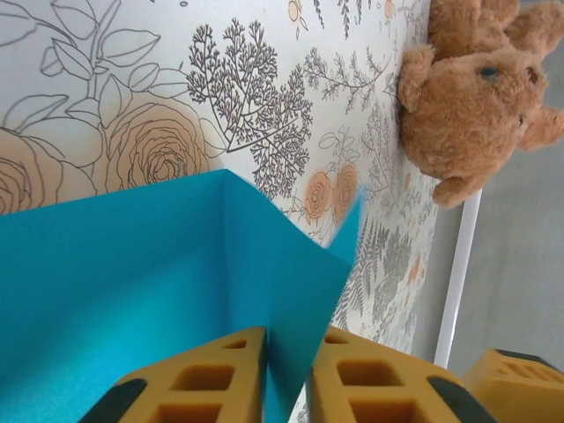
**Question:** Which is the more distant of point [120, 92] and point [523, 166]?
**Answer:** point [523, 166]

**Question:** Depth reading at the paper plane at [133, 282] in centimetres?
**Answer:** 9.6 cm

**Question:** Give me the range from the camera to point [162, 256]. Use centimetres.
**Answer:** 10.2 cm

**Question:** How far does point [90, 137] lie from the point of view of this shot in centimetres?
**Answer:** 8.1 cm

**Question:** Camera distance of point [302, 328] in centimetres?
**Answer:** 7.0 cm

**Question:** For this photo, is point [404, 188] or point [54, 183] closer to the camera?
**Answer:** point [54, 183]

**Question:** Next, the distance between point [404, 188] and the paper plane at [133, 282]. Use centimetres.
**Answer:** 32.8 cm

